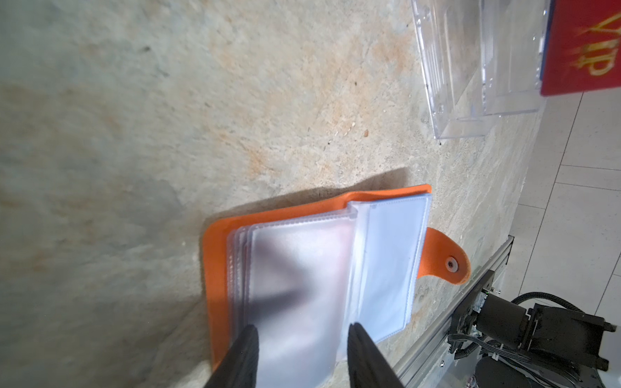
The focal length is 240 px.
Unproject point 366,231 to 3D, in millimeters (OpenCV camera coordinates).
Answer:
(29, 19, 126)

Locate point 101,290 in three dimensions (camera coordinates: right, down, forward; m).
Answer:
(-0.059, 0.025, 0.063)

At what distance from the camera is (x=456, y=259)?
0.165 m

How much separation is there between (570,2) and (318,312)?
201mm

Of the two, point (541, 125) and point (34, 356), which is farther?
point (541, 125)

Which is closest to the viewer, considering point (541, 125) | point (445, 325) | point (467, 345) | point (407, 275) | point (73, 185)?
point (73, 185)

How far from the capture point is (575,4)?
13.3 centimetres

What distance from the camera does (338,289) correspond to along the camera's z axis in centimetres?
11.6

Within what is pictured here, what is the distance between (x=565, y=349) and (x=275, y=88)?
0.473m

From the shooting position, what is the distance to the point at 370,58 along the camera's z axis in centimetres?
12.0

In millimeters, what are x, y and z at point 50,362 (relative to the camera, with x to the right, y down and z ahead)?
(-70, 42, 58)

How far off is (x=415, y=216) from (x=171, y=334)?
0.139m

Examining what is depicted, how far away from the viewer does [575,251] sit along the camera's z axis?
1.846 feet

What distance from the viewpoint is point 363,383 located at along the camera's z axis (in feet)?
0.229

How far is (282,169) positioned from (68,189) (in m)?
0.063

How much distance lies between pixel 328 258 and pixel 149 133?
0.081m

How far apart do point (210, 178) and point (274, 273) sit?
0.042 metres

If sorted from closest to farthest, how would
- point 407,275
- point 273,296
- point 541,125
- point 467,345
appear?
point 273,296
point 407,275
point 467,345
point 541,125

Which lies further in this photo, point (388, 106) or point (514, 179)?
point (514, 179)

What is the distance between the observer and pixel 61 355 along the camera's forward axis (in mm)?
60

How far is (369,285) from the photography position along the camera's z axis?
5.45 inches

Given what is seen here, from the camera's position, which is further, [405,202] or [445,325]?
[445,325]

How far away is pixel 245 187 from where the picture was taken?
0.087m
